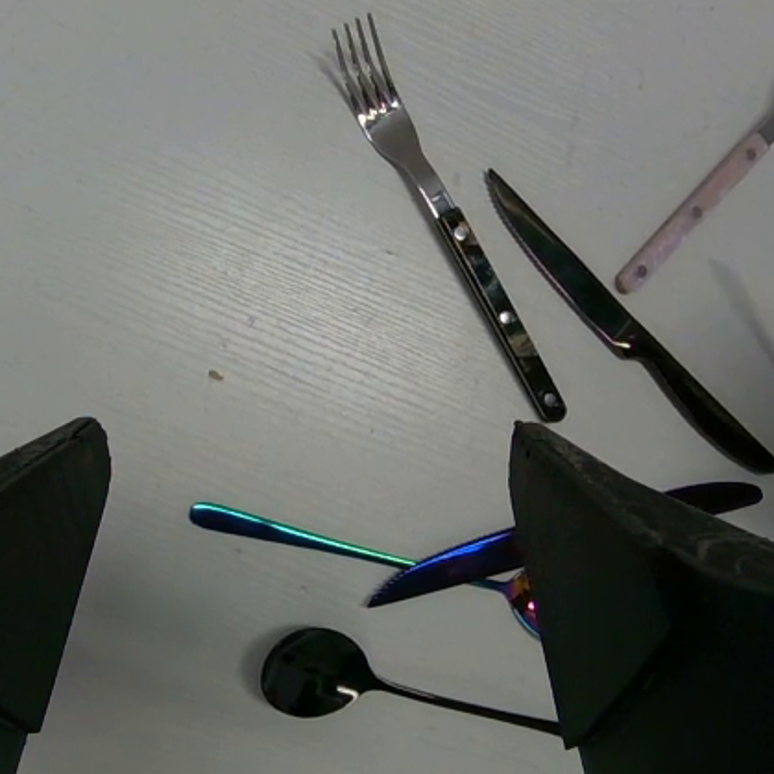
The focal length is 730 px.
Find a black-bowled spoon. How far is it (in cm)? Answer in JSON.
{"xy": [314, 673], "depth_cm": 31.5}
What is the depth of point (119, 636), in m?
0.314
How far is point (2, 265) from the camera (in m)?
0.316
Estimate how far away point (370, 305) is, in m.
0.346
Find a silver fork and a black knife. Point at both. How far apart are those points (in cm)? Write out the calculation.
Silver fork: at (385, 119), depth ~ 35.3 cm
Black knife: at (553, 257), depth ~ 36.2 cm
Difference across the image ~ 10.8 cm
Depth difference = 36.2 - 35.3 = 0.9 cm
Total distance = sqrt(difference across the image**2 + depth difference**2) = sqrt(10.8**2 + 0.9**2) = 10.8 cm
